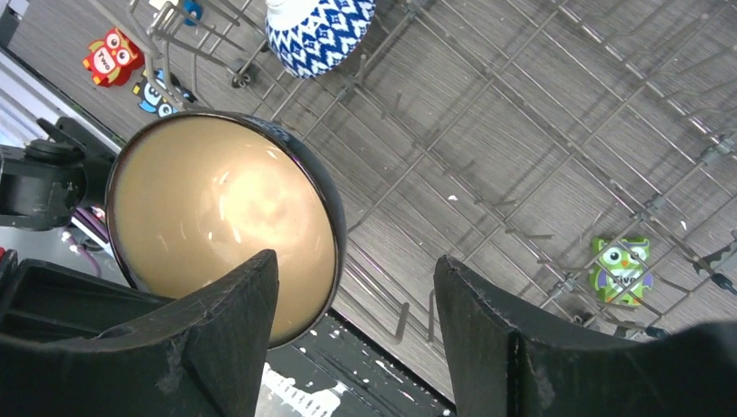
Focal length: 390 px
**Question:** Where along the depth axis is the point at (435, 253), counting from the camera? Tell me briefly.
**Answer:** Its depth is about 0.452 m.

**Question:** Estimate how far from the lens the point at (459, 79) is. Tell me briefly.
**Answer:** I'd estimate 0.431 m.

**Question:** Estimate the camera's range to the point at (406, 357). Tell me briefly.
**Answer:** Roughly 0.468 m from the viewpoint.

